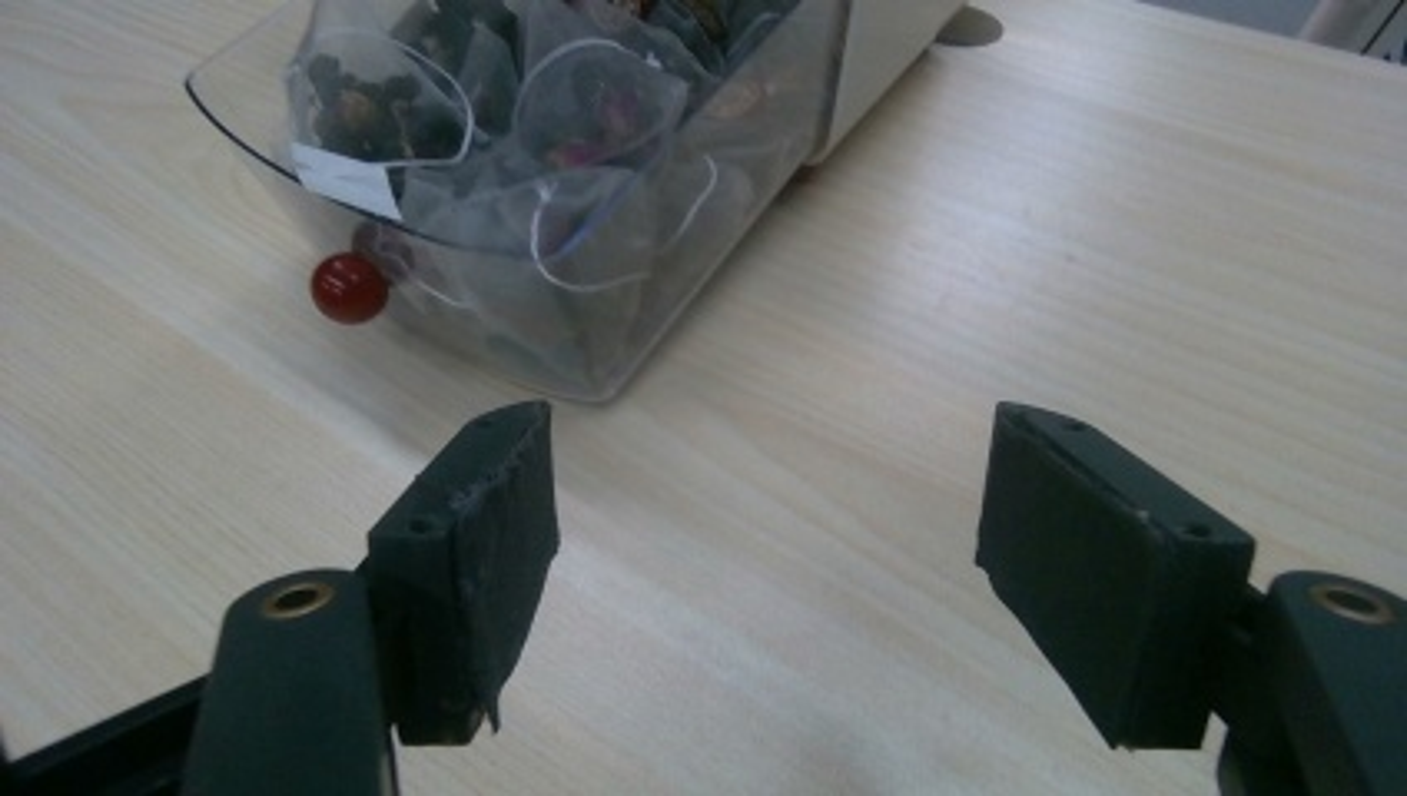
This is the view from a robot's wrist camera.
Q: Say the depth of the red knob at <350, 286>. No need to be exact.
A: 0.17 m
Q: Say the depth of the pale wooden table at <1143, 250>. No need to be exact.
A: 0.24 m
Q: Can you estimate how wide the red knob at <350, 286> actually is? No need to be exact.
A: 0.02 m
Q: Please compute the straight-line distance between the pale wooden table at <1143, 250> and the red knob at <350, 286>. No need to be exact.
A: 0.24 m
